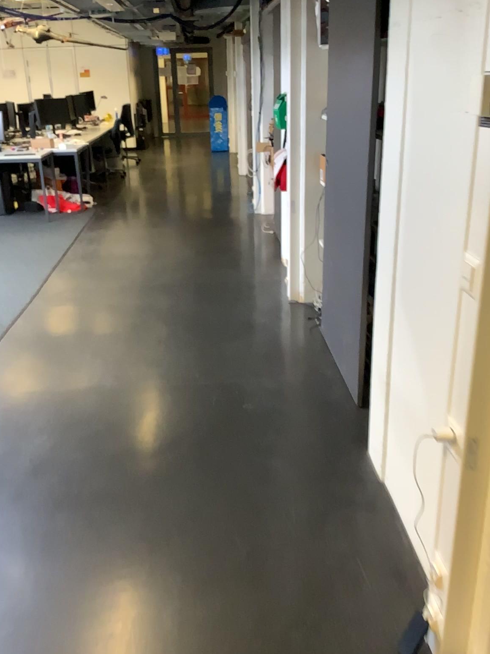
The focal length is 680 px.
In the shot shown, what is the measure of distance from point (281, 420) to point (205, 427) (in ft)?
1.18

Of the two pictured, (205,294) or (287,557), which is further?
(205,294)

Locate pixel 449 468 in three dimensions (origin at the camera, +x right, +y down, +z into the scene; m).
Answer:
(0.51, 0.35, 1.69)

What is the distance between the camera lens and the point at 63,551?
92.1 inches

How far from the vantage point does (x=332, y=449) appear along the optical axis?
2.94 m

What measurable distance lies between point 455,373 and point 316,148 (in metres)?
2.89

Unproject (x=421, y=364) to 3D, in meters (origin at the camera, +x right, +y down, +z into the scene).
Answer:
(0.56, 0.12, 2.16)

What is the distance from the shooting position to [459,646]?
1.76 m

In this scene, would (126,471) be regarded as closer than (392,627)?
No

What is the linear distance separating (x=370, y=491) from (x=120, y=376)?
1.61 m

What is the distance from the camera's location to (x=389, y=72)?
88.2 inches

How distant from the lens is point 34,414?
329 centimetres

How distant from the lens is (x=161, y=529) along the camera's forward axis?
96.8 inches

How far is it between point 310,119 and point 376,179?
1687 millimetres

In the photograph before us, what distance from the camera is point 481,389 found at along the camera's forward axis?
1.54 m

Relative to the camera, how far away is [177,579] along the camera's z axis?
2.20 m

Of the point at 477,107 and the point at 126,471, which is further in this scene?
the point at 126,471

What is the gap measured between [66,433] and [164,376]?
2.34 feet

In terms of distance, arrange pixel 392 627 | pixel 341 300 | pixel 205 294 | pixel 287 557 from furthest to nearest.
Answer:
pixel 205 294 > pixel 341 300 > pixel 287 557 > pixel 392 627

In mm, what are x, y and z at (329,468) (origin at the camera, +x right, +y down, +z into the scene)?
(349, 586, 2802)

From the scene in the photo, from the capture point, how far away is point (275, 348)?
158 inches

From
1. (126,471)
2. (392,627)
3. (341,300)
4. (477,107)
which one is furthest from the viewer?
(341,300)

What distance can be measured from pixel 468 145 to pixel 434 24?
1.48 feet
